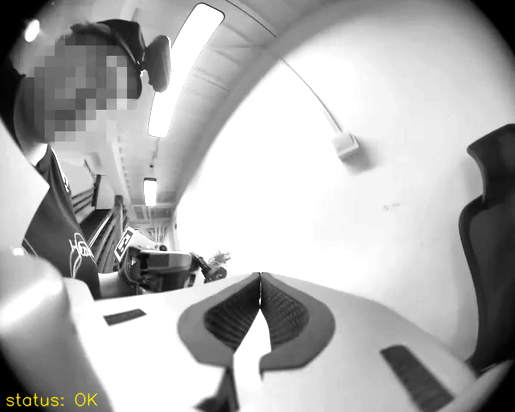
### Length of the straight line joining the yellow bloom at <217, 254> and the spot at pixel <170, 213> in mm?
It's about 4063 mm.

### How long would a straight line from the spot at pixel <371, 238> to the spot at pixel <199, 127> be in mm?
It's about 2090 mm.

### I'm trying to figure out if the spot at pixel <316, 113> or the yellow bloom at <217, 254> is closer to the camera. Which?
It looks like the spot at pixel <316, 113> is nearer.

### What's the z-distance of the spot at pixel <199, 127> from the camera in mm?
The depth is 1566 mm.

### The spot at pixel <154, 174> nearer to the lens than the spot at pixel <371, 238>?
no

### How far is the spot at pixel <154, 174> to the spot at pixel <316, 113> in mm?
Approximately 2870 mm.

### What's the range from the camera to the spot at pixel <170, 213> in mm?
I'd estimate 3817 mm.

